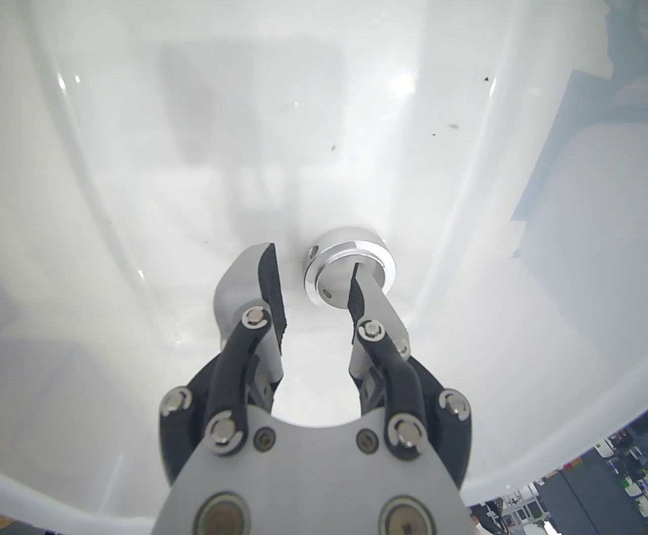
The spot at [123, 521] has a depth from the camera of 9.0 cm.
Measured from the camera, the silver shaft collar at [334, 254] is 11.9 cm away.
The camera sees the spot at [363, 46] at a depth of 8.4 cm.
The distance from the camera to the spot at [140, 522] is 9.2 cm.
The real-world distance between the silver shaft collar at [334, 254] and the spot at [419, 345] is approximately 12.4 cm.
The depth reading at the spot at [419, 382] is 7.4 cm.
